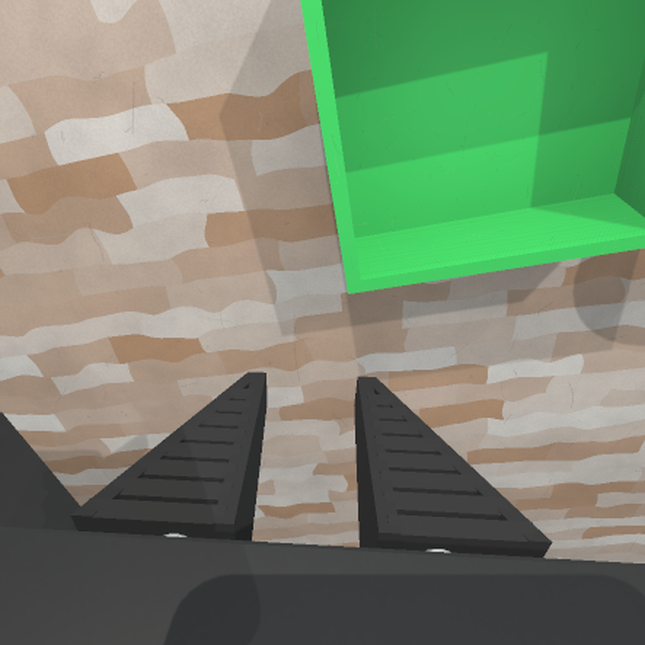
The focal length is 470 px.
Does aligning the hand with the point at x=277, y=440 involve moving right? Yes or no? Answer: no
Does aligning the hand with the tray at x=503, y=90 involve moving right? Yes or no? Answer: yes
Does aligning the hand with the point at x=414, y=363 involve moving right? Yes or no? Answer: yes
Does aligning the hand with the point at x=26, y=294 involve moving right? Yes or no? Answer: no
